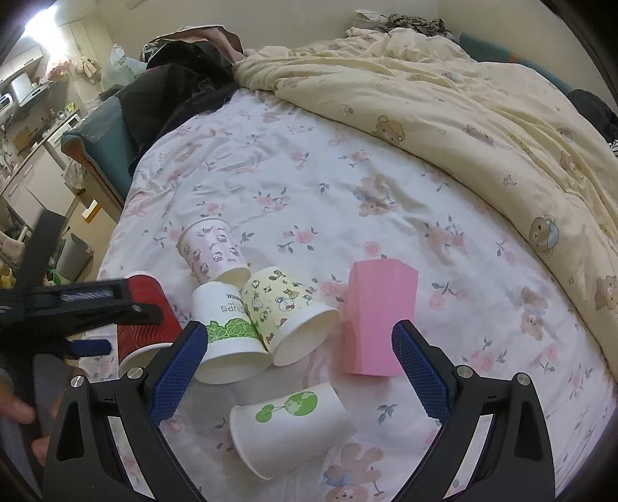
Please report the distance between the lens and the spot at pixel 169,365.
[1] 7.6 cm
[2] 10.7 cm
[1] 7.6 cm

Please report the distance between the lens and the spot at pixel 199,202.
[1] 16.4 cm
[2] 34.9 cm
[2] 34.9 cm

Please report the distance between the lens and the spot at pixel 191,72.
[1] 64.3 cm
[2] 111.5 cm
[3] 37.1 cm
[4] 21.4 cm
[1] 64.3 cm

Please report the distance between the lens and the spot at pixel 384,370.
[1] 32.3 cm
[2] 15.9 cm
[2] 15.9 cm

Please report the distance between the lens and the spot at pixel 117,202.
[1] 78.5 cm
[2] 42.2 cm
[2] 42.2 cm

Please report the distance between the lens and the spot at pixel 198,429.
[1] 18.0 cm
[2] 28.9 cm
[1] 18.0 cm

